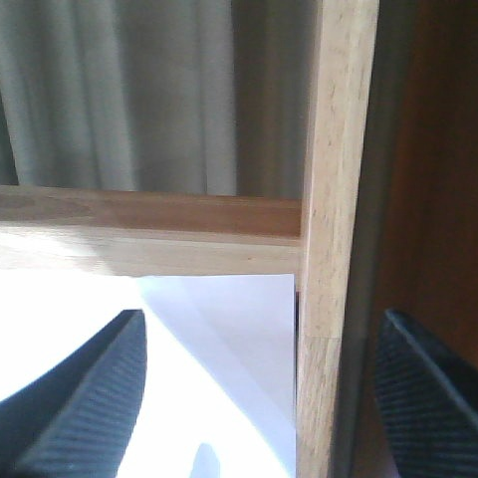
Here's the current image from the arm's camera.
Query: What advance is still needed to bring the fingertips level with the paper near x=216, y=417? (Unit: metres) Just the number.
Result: 0.048
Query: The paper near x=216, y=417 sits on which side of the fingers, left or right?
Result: left
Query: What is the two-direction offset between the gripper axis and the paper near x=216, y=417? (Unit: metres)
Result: left: 0.017 / down: 0.066
